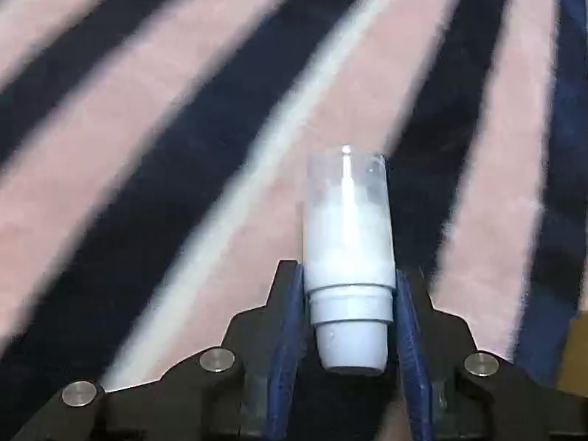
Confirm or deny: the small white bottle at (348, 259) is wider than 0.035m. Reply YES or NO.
NO
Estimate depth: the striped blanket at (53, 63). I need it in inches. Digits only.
5.7
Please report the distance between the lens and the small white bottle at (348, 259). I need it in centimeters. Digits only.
10.9
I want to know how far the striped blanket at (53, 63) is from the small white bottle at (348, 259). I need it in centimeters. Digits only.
13.0
